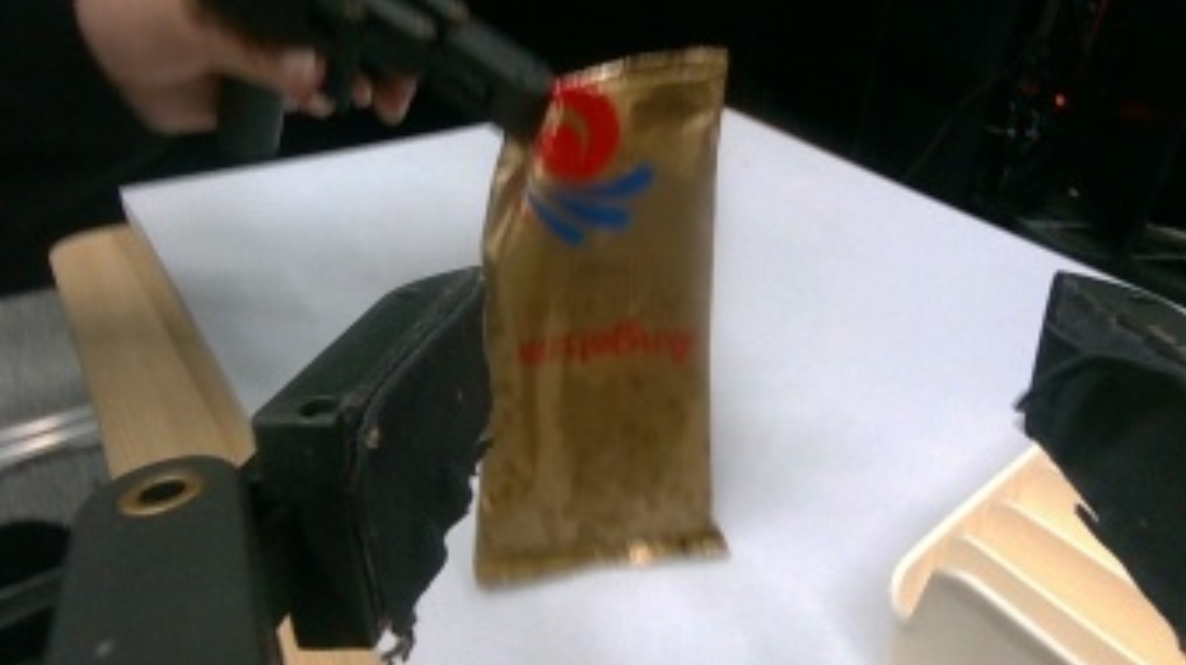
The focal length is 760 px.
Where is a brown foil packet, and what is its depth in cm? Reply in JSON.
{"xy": [596, 474], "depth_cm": 28.3}
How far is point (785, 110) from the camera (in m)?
1.723
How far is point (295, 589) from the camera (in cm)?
6.9
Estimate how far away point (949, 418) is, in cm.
38.2
